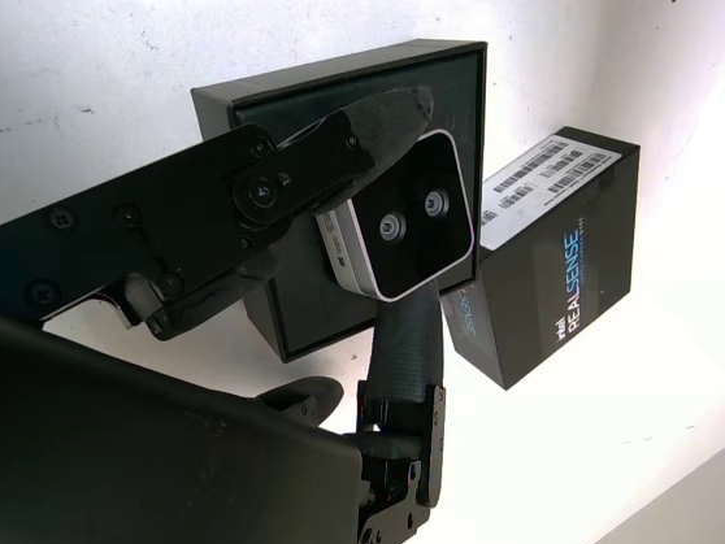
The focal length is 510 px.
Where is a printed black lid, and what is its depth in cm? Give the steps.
Location: (550, 253)
Edge pixels: (503, 386), (594, 134)
Span in the image = √((594 − 503)² + (386 − 134)²) = 268 px
True span ≈ 12.6 cm
Depth = focal length × true span ÷ span in the image = 510 × 12.6 ÷ 268 = 24.0 cm
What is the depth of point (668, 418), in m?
0.532
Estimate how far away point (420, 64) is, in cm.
15.0
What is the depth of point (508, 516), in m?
0.447
